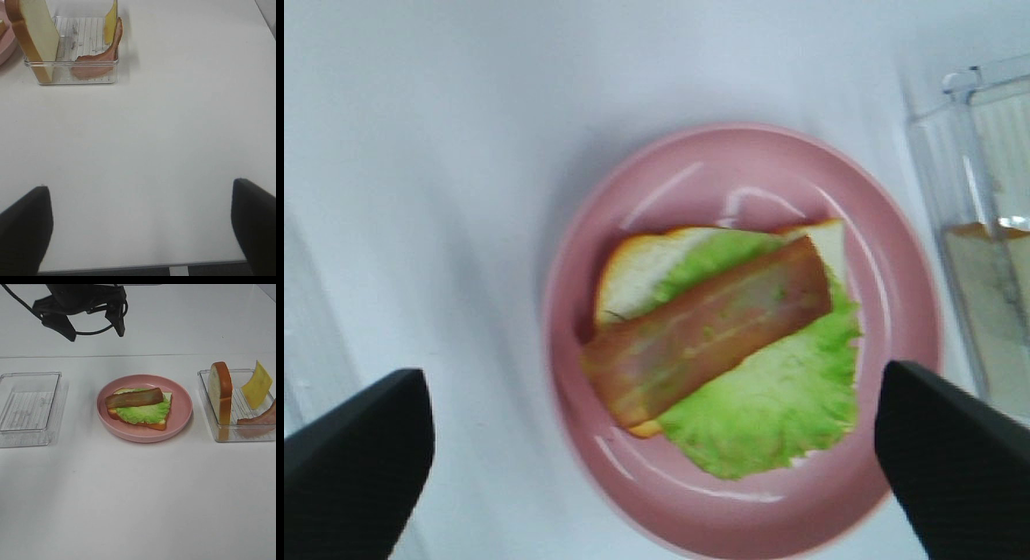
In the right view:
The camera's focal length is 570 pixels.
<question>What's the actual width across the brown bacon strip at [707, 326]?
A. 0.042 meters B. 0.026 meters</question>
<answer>A.</answer>
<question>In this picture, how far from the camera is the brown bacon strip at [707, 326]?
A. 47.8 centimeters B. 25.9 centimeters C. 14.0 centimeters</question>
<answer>B.</answer>
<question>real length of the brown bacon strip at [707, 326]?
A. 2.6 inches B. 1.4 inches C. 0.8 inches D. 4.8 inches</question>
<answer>D.</answer>
